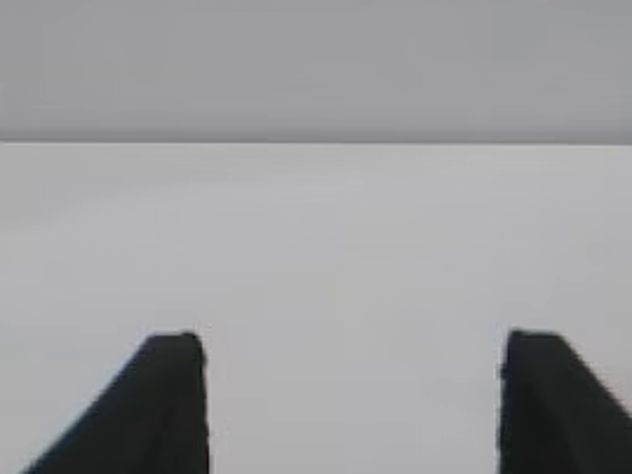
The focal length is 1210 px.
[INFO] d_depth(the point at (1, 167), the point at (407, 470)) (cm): 15.6
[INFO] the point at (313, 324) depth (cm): 52.3
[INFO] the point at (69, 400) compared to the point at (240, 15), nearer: point at (69, 400)
